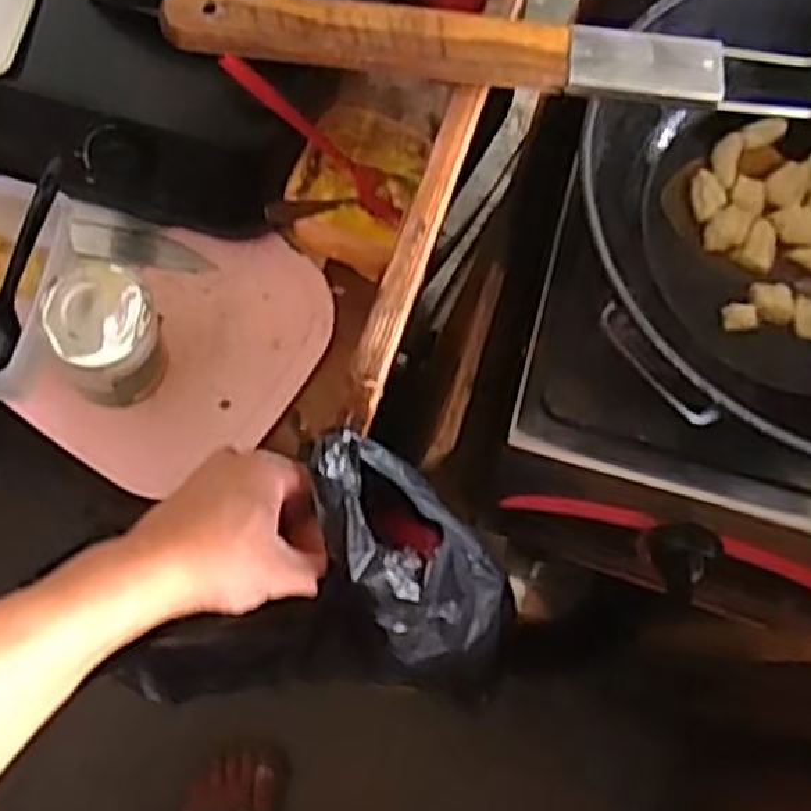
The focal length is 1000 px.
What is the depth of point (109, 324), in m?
0.65
